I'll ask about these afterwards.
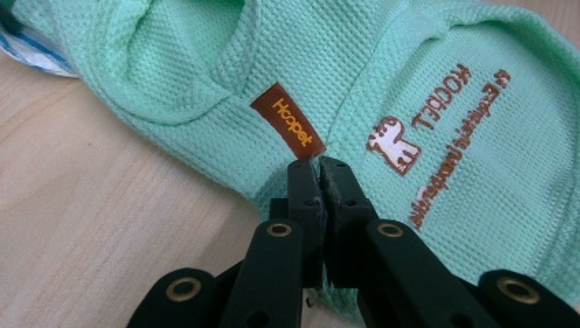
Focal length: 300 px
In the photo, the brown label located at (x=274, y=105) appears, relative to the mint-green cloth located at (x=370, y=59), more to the left.
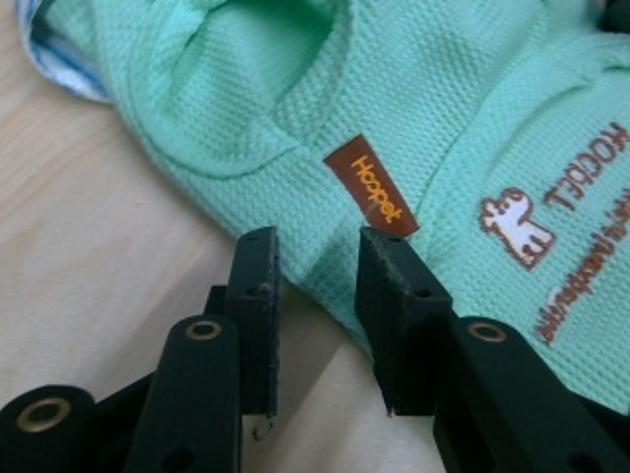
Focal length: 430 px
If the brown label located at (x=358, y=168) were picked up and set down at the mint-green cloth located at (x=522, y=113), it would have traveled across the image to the right.
